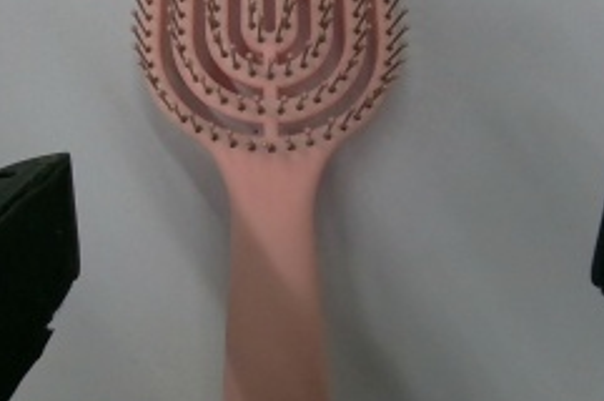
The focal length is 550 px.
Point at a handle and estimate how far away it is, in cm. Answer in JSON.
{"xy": [274, 327], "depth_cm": 12.6}
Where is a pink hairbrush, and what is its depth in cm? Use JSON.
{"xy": [271, 28], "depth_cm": 14.5}
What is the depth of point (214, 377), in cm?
14.2
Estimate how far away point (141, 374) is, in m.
0.142
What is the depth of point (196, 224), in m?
0.148
